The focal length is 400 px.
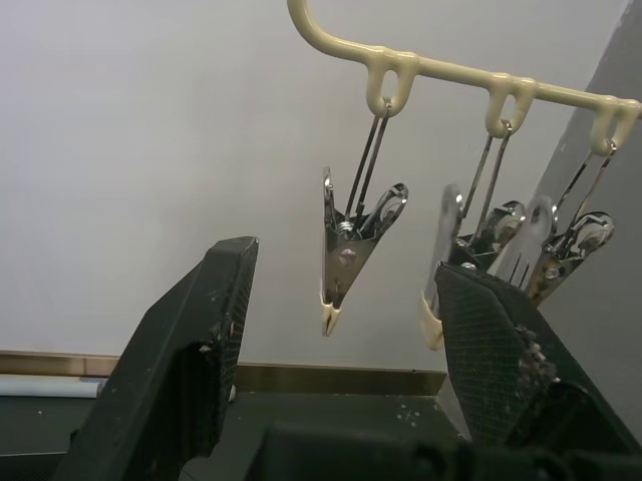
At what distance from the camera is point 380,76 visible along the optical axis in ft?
0.63

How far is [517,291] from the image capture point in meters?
0.08

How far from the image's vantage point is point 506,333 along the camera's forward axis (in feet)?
0.23

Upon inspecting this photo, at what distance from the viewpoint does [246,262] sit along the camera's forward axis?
0.283 ft

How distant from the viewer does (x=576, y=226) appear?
267 mm

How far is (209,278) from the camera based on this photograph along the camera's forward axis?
0.07m

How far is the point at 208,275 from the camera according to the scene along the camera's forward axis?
76mm

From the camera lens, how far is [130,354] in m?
0.06

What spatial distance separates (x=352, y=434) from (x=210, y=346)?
2.6 centimetres

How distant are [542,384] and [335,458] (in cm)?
3.6

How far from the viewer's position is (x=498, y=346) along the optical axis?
73mm

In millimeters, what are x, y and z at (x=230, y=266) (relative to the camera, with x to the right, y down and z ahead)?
(-18, 5, 80)

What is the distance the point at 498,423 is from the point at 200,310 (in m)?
0.06

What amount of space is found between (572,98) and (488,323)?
194 millimetres

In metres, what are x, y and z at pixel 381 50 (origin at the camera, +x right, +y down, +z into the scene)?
(0.028, -0.089, 0.186)

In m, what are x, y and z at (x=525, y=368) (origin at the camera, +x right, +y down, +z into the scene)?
(0.034, 0.022, 0.067)
